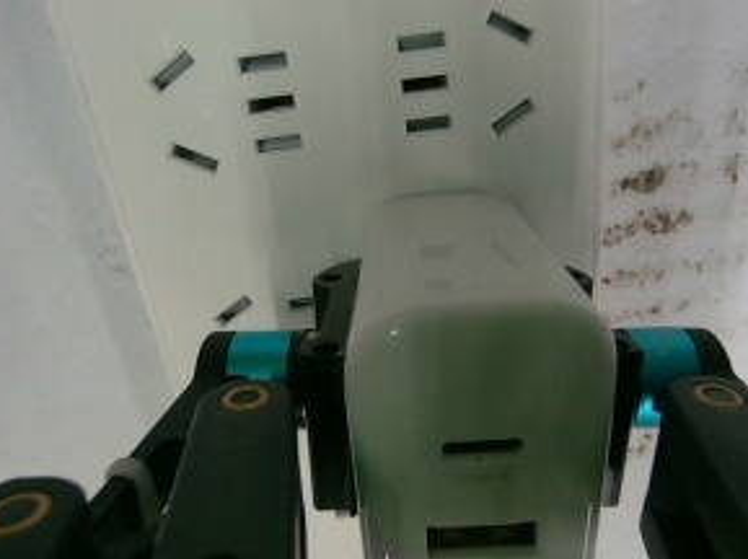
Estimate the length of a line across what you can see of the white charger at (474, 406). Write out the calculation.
Real size ~ 3.1 cm
Edges: (348, 406), (614, 406)
Size in the image = 614 - 348 = 266 px
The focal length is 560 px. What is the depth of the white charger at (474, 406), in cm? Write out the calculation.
Distance from the camera = focal length * real size / size in the image = 560 * 3.1 / 266 = 6.5 cm
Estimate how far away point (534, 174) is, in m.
0.099
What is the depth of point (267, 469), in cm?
6.1
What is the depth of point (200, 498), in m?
0.057
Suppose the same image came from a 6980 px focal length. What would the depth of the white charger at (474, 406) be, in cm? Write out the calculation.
Distance from the camera = focal length * real size / size in the image = 6980 * 3.1 / 266 = 81.3 cm
